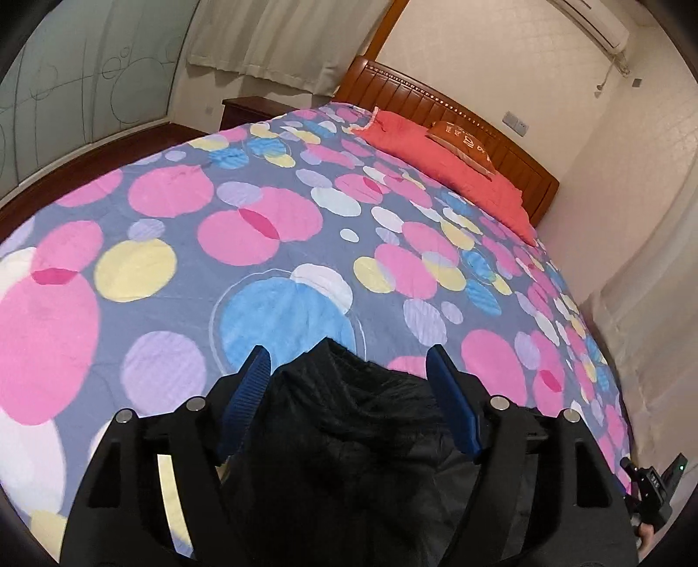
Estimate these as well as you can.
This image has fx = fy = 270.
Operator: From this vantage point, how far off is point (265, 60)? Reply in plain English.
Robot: The camera sees point (265, 60) at a depth of 1140 mm.
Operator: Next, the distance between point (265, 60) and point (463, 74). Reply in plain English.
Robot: Measured point to point, point (265, 60) and point (463, 74) are 1166 mm apart.
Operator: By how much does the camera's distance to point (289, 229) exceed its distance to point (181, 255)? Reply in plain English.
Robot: The additional distance from the camera to point (289, 229), beyond point (181, 255), is 122 mm.
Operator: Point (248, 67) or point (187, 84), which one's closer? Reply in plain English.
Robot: Weighing point (187, 84) against point (248, 67) for camera distance, the nearer is point (248, 67).
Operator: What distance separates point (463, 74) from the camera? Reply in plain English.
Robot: The distance between the camera and point (463, 74) comes out to 1084 mm.
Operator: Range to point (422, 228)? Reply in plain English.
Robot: Relative to the camera, point (422, 228) sits at a depth of 588 mm.
